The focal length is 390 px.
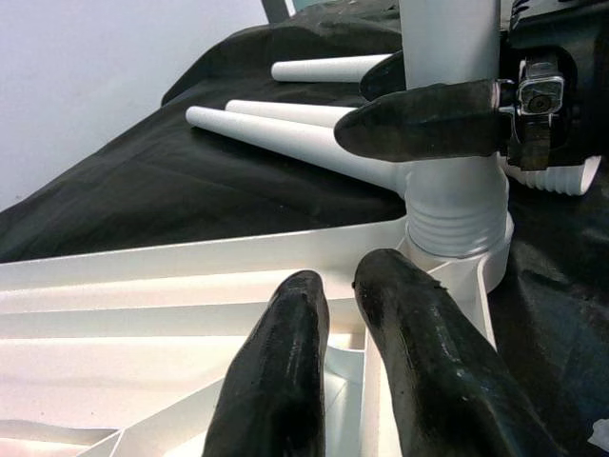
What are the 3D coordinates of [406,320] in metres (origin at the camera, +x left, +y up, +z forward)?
(-0.018, -0.017, 0.070)

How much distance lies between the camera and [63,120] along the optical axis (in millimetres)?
587

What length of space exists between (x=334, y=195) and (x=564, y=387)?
0.177 meters

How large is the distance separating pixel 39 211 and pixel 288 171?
31.0cm

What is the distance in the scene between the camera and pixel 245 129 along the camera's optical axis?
0.371 meters

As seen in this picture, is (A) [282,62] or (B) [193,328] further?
(A) [282,62]

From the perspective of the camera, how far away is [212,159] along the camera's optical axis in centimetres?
39.4

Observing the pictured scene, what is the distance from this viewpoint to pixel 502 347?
169mm

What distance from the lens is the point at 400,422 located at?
2.82 inches

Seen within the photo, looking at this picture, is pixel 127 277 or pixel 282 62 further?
pixel 282 62

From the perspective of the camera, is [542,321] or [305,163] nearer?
[542,321]

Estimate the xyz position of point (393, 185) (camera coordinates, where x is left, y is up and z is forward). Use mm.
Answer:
(-51, 27, 236)

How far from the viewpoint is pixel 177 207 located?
1.125ft

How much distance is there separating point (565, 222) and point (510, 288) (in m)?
0.056

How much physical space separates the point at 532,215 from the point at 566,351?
85mm

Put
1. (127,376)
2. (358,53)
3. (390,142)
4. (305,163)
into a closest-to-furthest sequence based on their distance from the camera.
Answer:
1. (390,142)
2. (127,376)
3. (305,163)
4. (358,53)

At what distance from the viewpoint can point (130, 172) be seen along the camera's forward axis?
0.433 m

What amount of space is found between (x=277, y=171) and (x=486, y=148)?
218 mm

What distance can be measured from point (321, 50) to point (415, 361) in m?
0.525

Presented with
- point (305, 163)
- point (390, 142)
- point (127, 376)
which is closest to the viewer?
point (390, 142)

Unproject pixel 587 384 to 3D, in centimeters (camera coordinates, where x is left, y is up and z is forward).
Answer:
(-11.0, -6.1, 15.1)

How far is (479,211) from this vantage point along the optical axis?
16.6cm

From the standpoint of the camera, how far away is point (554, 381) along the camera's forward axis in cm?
15.5
